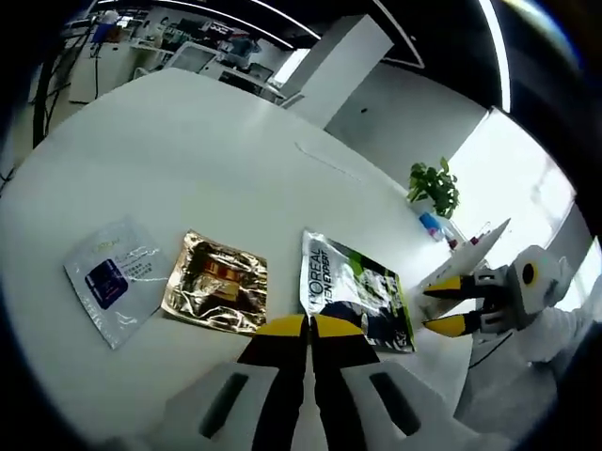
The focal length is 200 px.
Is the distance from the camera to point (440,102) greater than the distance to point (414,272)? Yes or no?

yes

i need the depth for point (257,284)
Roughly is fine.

130 mm

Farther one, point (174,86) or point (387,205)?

point (387,205)

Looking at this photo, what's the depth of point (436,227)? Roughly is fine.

802 mm

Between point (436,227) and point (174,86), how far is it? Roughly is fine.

1121 mm

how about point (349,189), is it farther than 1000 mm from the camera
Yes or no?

no

